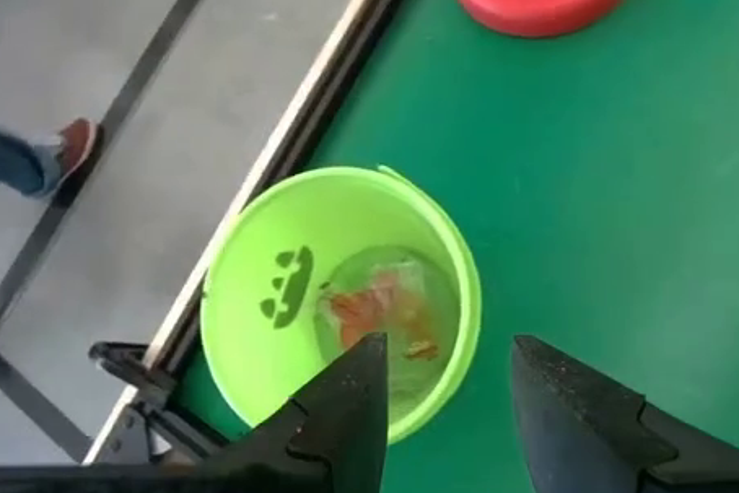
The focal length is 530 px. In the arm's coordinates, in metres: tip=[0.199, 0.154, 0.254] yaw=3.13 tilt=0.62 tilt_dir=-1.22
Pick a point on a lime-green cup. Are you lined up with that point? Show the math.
Lime-green cup: pixel (342, 210)
Going straight down, the gripper lands at: (515, 376)
Gap right in the picture: about -0.097 m
Gap up in the picture: about 0.100 m
Picture right, in the arm's axes = (cos(yaw), sin(yaw)) = (cos(3.13), sin(3.13)) = (-1.000, 0.012)
Picture up, in the arm's axes = (-sin(yaw), cos(yaw)) = (-0.012, -1.000)
Move = gap right * picture right + gap up * picture up = -0.097 * (-1.000, 0.012) + 0.100 * (-0.012, -1.000) = (0.096, -0.101) m
New position = tip + move = (0.199, 0.154) + (0.096, -0.101) = (0.295, 0.053) m
Length of the move = sqrt(0.096^2 + (-0.101)^2) = 0.139 m
Lined up (within 0.02 m)? 0.139 >= 0.02, so no
